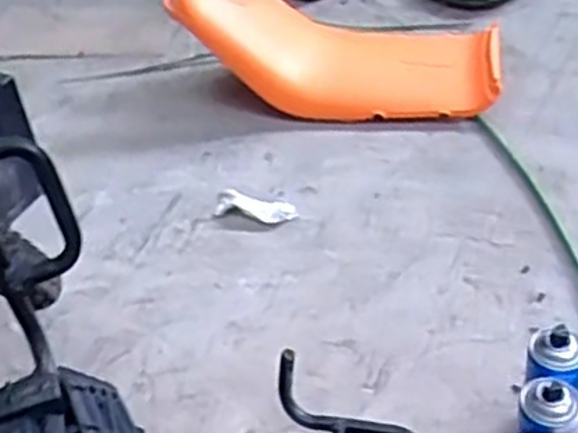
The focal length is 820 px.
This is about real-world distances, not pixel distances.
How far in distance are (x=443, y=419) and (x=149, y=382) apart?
0.40 meters

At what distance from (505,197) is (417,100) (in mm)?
248

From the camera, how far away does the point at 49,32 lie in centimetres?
182.7

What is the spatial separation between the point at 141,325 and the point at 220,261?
0.16 m

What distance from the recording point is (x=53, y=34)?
1.82m

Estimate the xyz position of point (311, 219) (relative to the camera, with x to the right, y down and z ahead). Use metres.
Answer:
(0.037, 0.005, 1.336)

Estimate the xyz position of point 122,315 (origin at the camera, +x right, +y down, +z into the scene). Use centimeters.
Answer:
(-24.8, 14.8, 123.2)

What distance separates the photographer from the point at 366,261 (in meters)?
1.27

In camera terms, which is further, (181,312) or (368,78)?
(368,78)

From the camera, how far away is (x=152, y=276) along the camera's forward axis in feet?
4.23

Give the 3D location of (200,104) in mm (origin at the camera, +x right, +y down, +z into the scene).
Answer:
(-169, -214, 1563)

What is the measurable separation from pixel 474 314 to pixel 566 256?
17.6cm

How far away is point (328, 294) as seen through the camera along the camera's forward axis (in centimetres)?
123.3

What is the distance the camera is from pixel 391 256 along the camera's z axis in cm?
126.3

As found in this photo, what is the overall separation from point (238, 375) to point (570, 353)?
17.52 inches

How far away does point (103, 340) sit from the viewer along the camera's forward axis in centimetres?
119.5

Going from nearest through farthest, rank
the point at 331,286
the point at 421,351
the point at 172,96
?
1. the point at 421,351
2. the point at 331,286
3. the point at 172,96

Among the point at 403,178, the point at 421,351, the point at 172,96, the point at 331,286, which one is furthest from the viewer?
the point at 172,96

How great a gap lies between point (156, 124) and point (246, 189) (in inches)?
10.57

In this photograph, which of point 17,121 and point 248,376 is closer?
point 248,376

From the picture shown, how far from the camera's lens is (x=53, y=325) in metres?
1.22

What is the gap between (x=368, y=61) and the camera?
1484 mm

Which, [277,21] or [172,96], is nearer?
[277,21]
